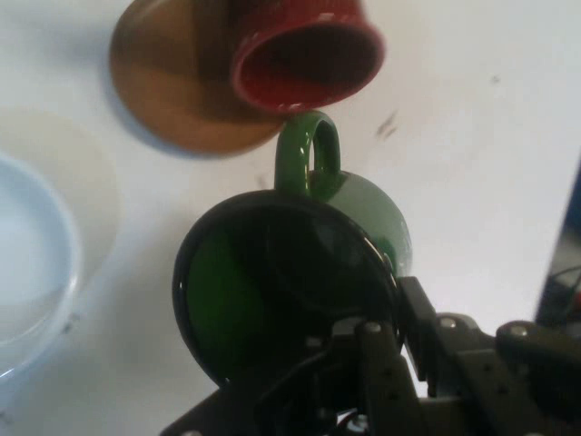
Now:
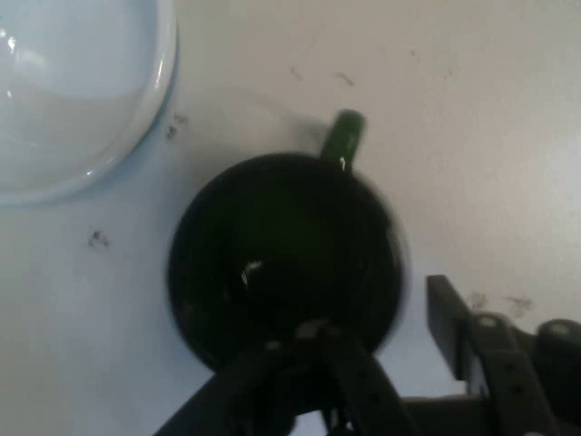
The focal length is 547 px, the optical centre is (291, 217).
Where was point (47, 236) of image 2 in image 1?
out of view
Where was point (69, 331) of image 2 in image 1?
out of view
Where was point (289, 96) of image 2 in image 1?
[165, 295]
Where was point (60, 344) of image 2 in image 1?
out of view
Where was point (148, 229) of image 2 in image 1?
[49, 405]
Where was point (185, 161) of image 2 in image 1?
[82, 348]
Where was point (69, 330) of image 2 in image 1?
out of view
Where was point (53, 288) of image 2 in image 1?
out of view
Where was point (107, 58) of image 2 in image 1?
[22, 272]
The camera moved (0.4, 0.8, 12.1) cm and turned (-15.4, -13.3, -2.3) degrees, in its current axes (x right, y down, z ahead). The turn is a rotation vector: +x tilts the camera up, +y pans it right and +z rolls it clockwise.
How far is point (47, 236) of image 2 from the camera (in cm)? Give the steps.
In image 1: out of view, so can't triangulate
Estimated depth ≈ 30.1 cm
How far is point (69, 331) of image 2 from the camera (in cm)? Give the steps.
In image 1: out of view, so can't triangulate
Estimated depth ≈ 30.1 cm
